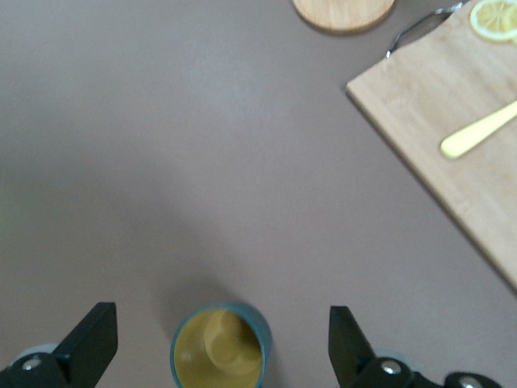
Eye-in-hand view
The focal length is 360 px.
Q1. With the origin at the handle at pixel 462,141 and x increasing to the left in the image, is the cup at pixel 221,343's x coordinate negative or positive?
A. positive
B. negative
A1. A

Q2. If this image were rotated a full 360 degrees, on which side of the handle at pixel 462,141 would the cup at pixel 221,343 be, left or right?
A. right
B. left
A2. B

